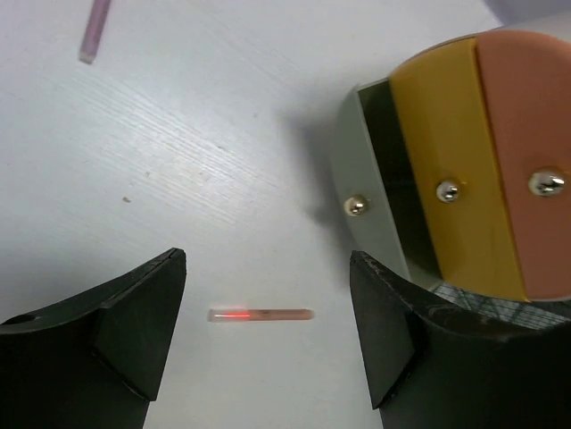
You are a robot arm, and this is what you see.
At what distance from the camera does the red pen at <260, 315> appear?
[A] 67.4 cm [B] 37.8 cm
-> [B] 37.8 cm
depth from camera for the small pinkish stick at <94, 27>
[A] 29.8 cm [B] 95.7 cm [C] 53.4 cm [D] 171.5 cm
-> [A] 29.8 cm
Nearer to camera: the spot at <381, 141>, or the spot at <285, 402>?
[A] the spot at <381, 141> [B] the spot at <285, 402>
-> [A] the spot at <381, 141>
